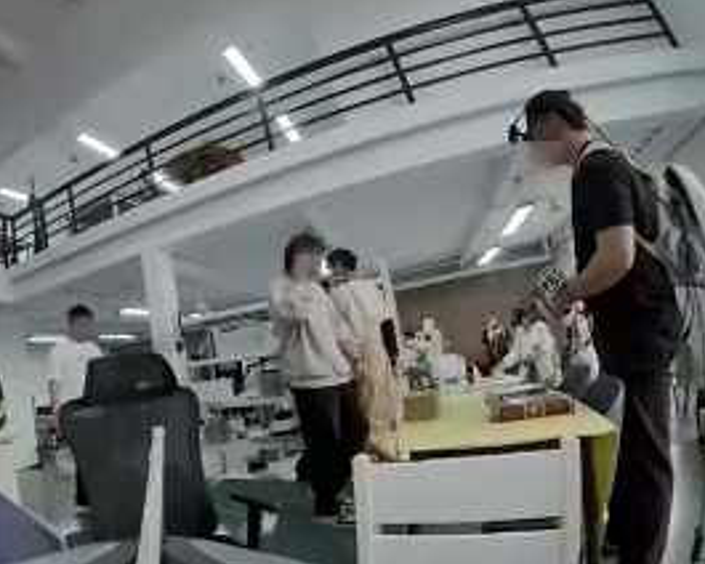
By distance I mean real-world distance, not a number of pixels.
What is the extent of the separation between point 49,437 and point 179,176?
4787 millimetres

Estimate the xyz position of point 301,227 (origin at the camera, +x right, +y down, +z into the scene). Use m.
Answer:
(-0.515, -0.584, 4.406)

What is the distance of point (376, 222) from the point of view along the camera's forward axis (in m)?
4.881

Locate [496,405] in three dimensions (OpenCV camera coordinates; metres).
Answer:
(0.513, 0.404, 1.448)

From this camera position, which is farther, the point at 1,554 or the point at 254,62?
the point at 254,62

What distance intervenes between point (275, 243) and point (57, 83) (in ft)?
12.548

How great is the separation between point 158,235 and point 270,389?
5.998 ft

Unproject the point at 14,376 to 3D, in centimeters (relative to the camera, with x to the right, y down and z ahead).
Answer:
(-499.2, 136.8, 447.2)

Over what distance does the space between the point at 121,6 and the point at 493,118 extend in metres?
4.400

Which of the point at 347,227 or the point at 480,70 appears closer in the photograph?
the point at 480,70

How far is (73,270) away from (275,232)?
2.329 meters

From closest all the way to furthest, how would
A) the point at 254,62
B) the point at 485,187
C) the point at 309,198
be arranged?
the point at 309,198
the point at 485,187
the point at 254,62

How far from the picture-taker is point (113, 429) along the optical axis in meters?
1.085

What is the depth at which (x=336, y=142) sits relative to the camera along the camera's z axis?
3.318 m

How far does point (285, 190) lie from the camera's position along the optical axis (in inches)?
135.05

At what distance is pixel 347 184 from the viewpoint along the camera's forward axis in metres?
3.386

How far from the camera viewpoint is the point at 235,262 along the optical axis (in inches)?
201.43

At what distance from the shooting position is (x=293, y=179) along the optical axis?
11.267ft

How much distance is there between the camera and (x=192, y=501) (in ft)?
3.828

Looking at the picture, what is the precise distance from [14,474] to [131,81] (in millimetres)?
5364

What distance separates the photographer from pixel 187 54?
496.4 centimetres

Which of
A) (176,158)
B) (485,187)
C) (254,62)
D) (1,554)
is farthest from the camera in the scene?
(254,62)
